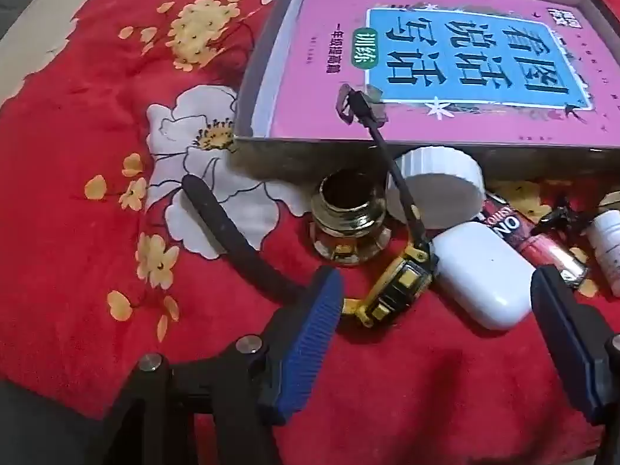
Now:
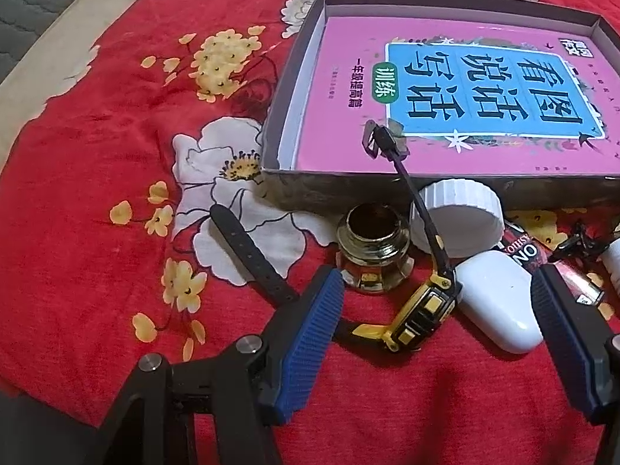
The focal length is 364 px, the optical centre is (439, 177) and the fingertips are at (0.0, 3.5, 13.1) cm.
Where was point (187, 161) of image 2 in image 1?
[160, 131]
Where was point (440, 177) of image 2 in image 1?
[419, 144]
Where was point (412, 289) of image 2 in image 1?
[387, 261]
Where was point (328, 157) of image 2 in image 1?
[303, 123]
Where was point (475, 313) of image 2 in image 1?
[453, 287]
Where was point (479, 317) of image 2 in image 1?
[457, 291]
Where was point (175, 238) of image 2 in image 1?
[148, 211]
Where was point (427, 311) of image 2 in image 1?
[402, 285]
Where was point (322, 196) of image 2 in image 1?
[297, 164]
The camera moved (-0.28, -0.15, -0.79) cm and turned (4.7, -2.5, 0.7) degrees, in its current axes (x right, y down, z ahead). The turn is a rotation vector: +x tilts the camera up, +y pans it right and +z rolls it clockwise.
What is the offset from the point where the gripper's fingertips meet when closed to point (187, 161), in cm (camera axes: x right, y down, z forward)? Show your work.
Match in image 1: (160, 131)
Lens distortion: too large to triangulate
Estimated depth ≈ 18.3 cm
Right of the camera ≈ -15.4 cm
Down from the camera ≈ -0.9 cm
Offset = (right, down, depth) - fingertips = (-15.4, -0.9, 18.3) - (0.0, 3.5, 13.1) = (-15.4, -4.4, 5.2) cm
If I closed now, would that point be between the fingertips? no
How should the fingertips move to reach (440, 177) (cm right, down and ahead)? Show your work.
Match in image 1: (419, 144)
Lens distortion: small
With the camera's turn undone = (419, 144) rotated by (-4.7, 2.5, -0.7) degrees = (435, 174)
Disparity in x = 435 - 440 = -5 px, too small to triangulate
Estimated depth ≈ 18.5 cm
Right of the camera = (x - centre x) · depth / focal length = (440 - 439) · 18.5 / 364 = 0.1 cm
Down from the camera = (y - centre y) · depth / focal length = (177 - 177) · 18.5 / 364 = 0.0 cm
Offset = (right, down, depth) - fingertips = (0.1, 0.0, 18.5) - (0.0, 3.5, 13.1) = (0.1, -3.5, 5.4) cm
If I closed now, would that point be between the fingertips? no
